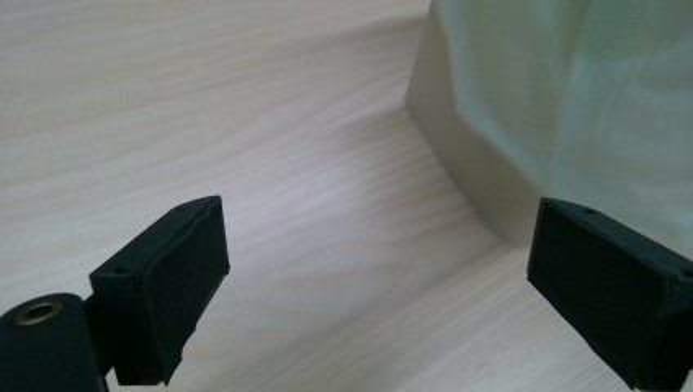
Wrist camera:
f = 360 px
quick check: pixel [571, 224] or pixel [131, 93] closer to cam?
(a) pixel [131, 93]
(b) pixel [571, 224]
b
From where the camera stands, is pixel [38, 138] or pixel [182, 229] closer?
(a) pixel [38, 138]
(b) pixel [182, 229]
b
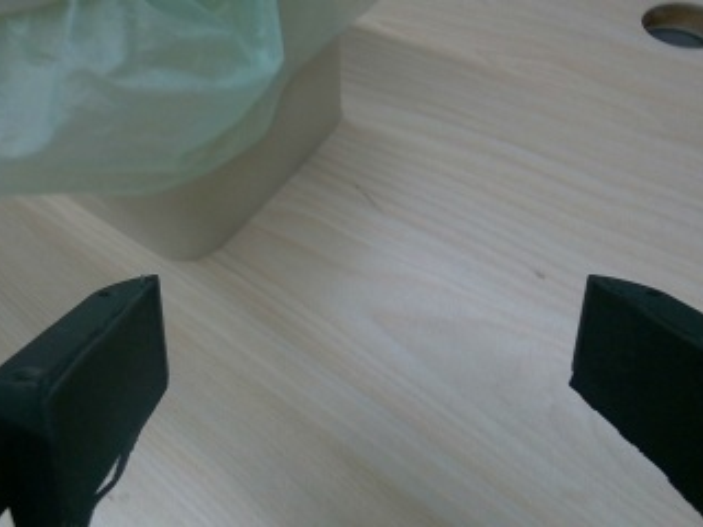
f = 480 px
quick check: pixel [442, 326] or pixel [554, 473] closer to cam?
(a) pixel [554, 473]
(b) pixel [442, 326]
a
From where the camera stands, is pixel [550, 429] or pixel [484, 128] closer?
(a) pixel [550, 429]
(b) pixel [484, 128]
a
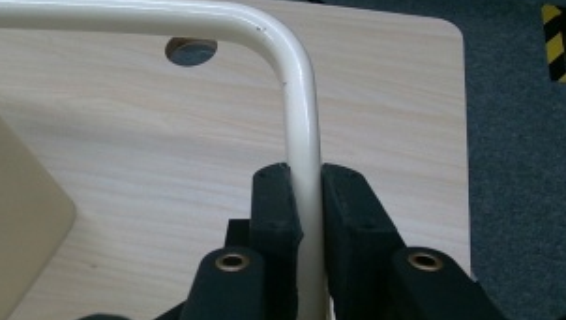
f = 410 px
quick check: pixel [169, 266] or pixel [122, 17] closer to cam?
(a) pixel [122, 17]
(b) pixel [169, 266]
a
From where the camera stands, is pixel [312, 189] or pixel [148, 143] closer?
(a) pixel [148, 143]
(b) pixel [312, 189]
b
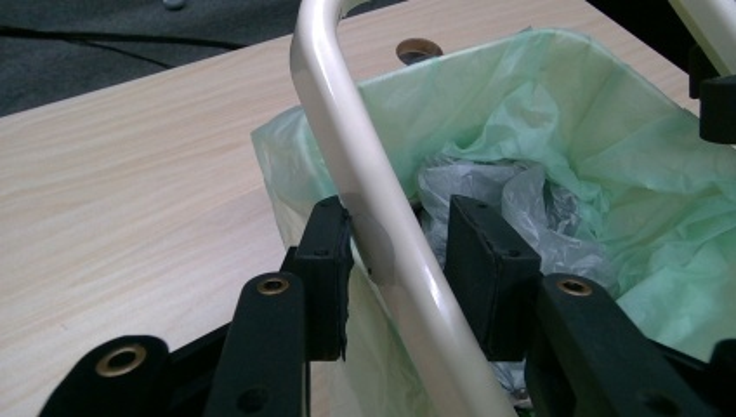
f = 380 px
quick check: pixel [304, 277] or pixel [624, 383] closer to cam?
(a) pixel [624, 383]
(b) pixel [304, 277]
a
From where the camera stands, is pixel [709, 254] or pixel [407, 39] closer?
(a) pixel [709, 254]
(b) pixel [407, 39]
a
